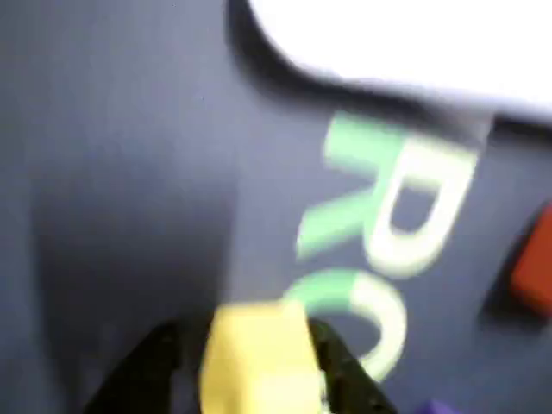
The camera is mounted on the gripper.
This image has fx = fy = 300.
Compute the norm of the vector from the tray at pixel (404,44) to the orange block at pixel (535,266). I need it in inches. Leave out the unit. 3
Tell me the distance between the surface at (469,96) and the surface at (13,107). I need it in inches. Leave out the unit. 4
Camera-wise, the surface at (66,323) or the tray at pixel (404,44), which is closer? tray at pixel (404,44)
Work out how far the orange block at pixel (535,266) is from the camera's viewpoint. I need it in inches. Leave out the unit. 3
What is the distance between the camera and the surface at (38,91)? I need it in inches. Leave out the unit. 3
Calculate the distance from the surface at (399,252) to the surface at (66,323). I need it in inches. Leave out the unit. 4
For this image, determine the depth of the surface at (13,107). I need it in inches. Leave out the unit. 3
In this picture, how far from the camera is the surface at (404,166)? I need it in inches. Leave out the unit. 3
